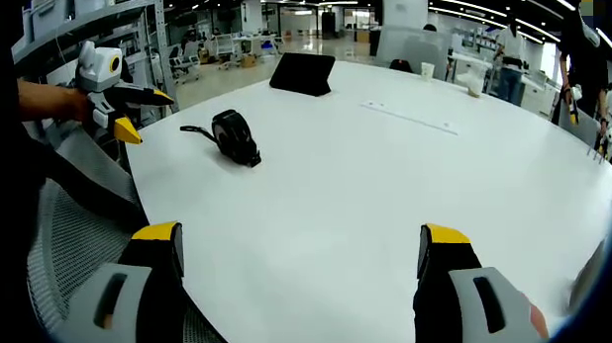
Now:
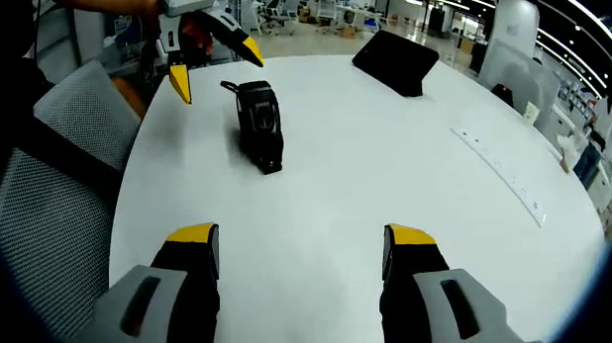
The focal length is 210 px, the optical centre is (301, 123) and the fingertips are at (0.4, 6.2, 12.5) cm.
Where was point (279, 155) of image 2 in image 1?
[257, 152]
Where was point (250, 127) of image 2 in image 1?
[233, 139]
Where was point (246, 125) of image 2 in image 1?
[227, 141]
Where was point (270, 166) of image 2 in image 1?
[255, 160]
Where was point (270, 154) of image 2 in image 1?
[251, 153]
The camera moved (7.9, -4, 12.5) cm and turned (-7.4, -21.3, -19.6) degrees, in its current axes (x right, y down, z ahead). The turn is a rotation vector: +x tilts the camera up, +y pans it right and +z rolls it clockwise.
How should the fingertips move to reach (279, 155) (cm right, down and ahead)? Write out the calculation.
Match in image 1: (257, 152)
Lens distortion: small
With the camera's turn undone = (257, 152) rotated by (7.4, 21.3, 19.6) degrees = (332, 122)
Disparity in x = 332 - 279 = 53 px
Pixels from centre = 332 - 301 = 31 px
Depth = (focal length * move right - pixels from centre * move ahead) / disparity = (210 * 7.9 - 31 * 12.5) / 53 = (1659 - 387.5) / 53 = 1271.5 / 53 = 24.0 cm
Right of the camera = (x - centre x) * depth / focal length = (279 - 301) * 24.0 / 210 = -2.5 cm
Down from the camera = (y - centre y) * depth / focal length = (155 - 123) * 24.0 / 210 = 3.7 cm
Offset = (right, down, depth) - fingertips = (-2.5, 3.7, 24.0) - (0.4, 6.2, 12.5) = (-2.9, -2.5, 11.5) cm
If I closed now, would that point be between the fingertips? no
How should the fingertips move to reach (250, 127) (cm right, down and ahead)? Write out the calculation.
Match in image 1: (233, 139)
Lens distortion: small
With the camera's turn undone = (233, 139) rotated by (7.4, 21.3, 19.6) degrees = (315, 102)
Disparity in x = 315 - 250 = 65 px
Pixels from centre = 315 - 301 = 14 px
Depth = (focal length * move right - pixels from centre * move ahead) / disparity = (210 * 7.9 - 14 * 12.5) / 65 = (1659 - 175) / 65 = 1484 / 65 = 22.8 cm
Right of the camera: about -5.7 cm
Down from the camera: about 0.4 cm
Offset = (right, down, depth) - fingertips = (-5.7, 0.4, 22.8) - (0.4, 6.2, 12.5) = (-6.1, -5.8, 10.3) cm
If I closed now, would that point be between the fingertips? no
